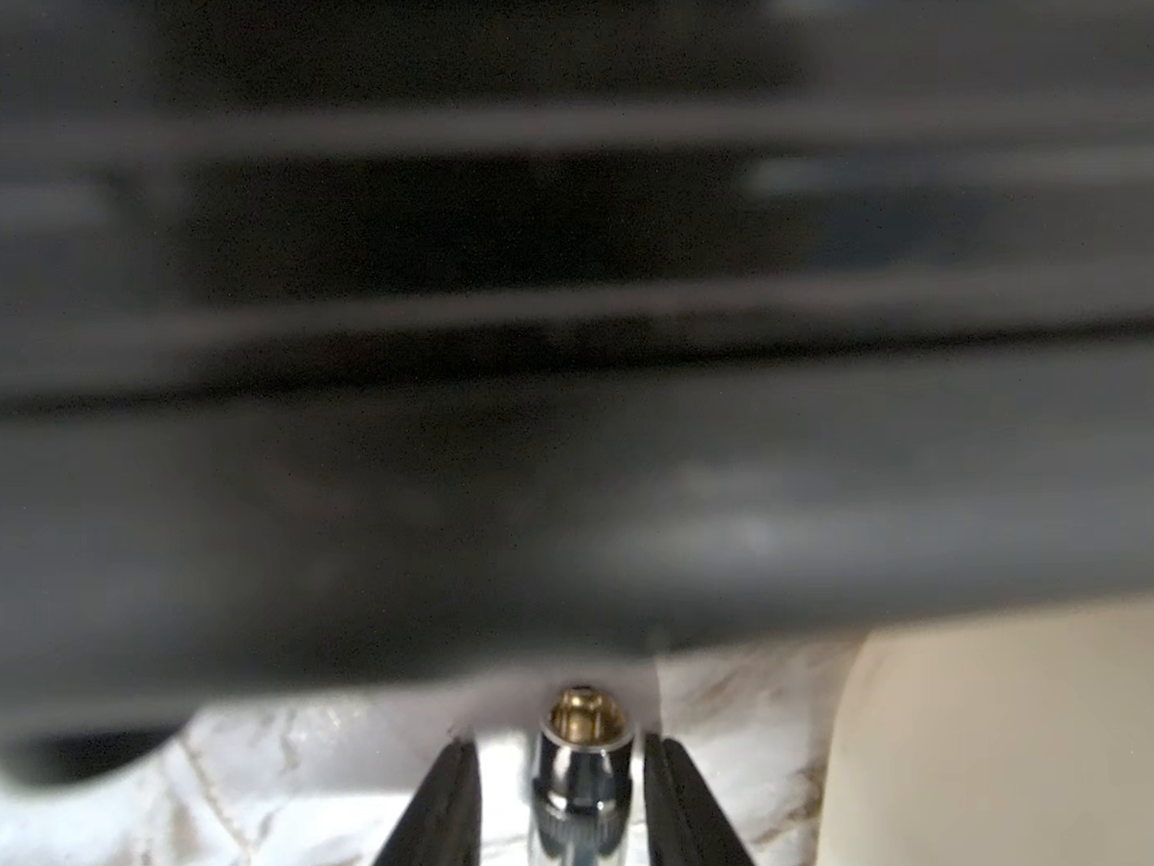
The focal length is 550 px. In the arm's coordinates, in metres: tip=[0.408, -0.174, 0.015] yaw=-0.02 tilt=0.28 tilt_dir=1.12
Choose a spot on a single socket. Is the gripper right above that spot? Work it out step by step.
Single socket: at (580, 794)
Spot straight below the gripper: (566, 769)
Gap right in the picture: about 0.001 m
Gap up in the picture: about 0.003 m
Picture right, in the arm's axes = (cos(yaw), sin(yaw)) = (cos(-0.02), sin(-0.02)) = (1.000, -0.020)
Picture up, in the arm's axes = (-sin(yaw), cos(yaw)) = (0.020, 1.000)
Move = gap right * picture right + gap up * picture up = 0.001 * (1.000, -0.020) + 0.003 * (0.020, 1.000) = (0.001, 0.003) m
Target = tip + move = (0.408, -0.174) + (0.001, 0.003) = (0.409, -0.171) m
Length of the move = sqrt(0.001^2 + 0.003^2) = 0.003 m
Lined up (within 0.02 m)? 0.003 < 0.02, so yes
